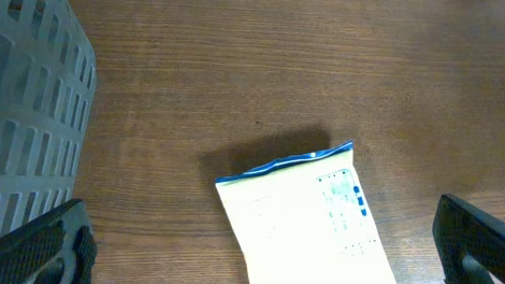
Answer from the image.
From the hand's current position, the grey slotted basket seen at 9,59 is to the left.
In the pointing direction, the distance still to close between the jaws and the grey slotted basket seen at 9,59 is 10.5 cm.
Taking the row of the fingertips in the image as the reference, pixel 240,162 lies above it.
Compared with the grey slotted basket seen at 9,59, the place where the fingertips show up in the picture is lower.
